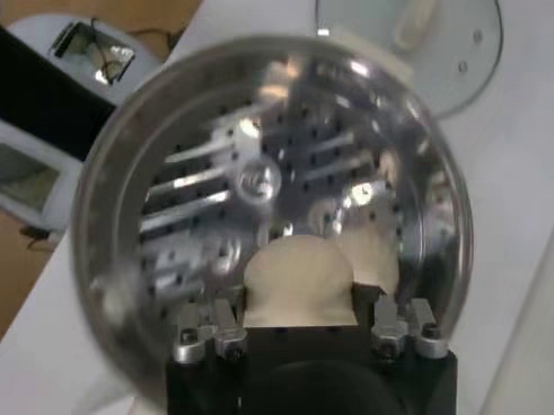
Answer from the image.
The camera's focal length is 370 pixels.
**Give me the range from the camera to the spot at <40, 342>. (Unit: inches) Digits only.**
18.2

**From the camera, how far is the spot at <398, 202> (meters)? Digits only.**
0.347

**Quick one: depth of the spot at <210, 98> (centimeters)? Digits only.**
34.9

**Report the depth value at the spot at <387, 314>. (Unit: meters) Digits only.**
0.177

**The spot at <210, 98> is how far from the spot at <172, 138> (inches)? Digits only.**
2.0

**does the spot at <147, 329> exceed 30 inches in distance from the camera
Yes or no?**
no

